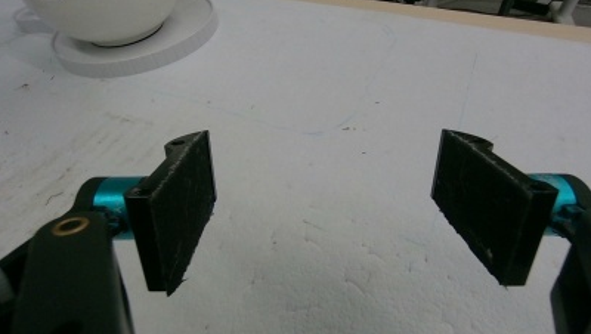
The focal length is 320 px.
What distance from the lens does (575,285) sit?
2.59 inches

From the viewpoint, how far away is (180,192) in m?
0.09

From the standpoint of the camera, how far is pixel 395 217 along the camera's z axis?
0.17 meters

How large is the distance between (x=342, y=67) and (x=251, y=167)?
12.9 cm

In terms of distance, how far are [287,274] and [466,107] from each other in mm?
174

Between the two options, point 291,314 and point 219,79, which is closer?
point 291,314

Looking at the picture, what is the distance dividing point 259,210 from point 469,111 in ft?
0.53

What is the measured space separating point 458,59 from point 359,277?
212mm

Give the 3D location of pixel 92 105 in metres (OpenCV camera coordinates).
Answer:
(-0.171, -0.052, 0.270)

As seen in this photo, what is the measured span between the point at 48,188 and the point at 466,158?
0.24 meters

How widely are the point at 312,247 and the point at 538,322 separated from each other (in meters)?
0.10

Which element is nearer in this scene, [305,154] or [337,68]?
[305,154]

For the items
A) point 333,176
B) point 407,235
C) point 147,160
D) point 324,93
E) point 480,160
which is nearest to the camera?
point 480,160

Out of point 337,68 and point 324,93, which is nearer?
point 324,93

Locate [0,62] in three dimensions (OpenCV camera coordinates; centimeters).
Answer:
(-30.7, -10.9, 33.5)

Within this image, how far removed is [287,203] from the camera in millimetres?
188

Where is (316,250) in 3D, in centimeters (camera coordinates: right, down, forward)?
(1.1, 4.3, 16.6)

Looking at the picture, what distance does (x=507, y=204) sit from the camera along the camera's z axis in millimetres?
77

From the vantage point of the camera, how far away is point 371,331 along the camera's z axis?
139 millimetres

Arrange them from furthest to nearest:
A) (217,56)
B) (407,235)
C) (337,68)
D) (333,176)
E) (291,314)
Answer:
(217,56) > (337,68) > (333,176) > (407,235) > (291,314)

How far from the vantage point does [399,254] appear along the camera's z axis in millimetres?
160

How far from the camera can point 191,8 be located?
1.155 feet

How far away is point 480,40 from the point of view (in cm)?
28.6
